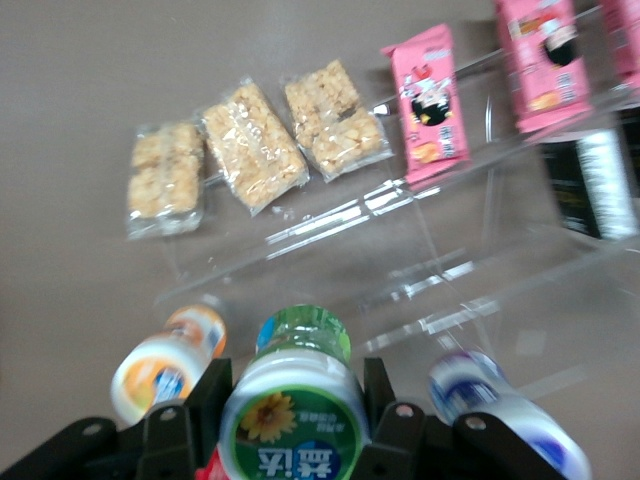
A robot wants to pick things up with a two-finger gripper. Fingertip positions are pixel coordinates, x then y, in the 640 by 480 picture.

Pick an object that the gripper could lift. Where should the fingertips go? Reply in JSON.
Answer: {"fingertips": [[378, 124], [464, 108]]}

